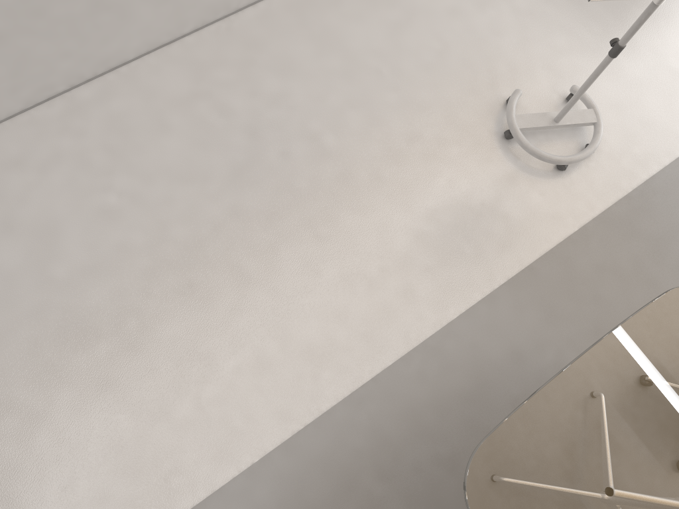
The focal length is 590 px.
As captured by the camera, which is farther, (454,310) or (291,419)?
(454,310)

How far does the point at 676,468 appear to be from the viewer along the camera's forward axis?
6.68ft

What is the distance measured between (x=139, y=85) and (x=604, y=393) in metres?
2.65

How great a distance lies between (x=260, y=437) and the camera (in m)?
2.60

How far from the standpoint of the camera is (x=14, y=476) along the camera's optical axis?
245cm

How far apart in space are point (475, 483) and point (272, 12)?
8.86 ft

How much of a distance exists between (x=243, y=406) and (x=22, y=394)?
949 mm

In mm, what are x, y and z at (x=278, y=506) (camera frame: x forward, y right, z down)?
(2516, -262, 1079)

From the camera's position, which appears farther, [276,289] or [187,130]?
[187,130]

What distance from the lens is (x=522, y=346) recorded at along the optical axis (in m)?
2.87

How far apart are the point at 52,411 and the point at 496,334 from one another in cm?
206

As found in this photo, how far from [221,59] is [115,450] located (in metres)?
2.06

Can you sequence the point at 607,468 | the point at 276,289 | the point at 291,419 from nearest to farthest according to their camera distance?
the point at 607,468, the point at 291,419, the point at 276,289

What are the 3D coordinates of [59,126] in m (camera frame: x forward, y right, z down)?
(2.99, -1.42, -0.65)

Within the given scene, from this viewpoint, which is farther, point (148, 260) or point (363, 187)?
point (363, 187)

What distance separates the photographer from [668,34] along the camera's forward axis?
3.65 metres

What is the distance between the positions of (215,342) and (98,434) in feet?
2.03

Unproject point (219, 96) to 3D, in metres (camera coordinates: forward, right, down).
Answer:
(3.15, -0.64, -0.85)

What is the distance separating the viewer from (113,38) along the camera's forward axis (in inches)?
116

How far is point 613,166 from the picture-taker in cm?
328

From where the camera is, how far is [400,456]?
2.64 metres

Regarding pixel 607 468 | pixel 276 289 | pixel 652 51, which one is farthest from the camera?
pixel 652 51

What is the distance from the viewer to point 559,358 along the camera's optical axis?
113 inches
